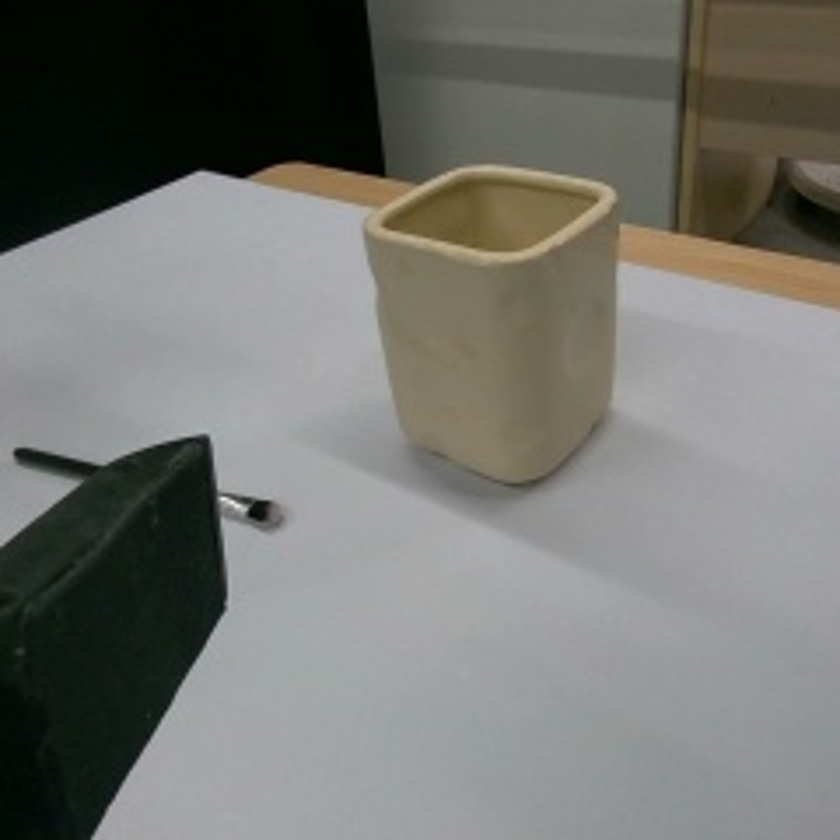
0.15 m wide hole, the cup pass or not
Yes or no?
yes
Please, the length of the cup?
0.133 m
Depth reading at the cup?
0.267 m
